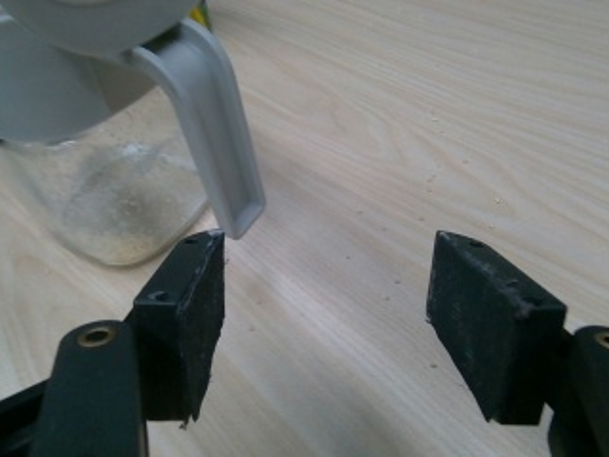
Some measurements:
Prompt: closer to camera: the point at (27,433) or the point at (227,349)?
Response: The point at (27,433).

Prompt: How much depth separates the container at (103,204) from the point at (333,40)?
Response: 15.6 cm.

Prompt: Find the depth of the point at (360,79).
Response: 26.6 cm.

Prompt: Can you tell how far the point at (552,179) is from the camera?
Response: 20.0 cm.

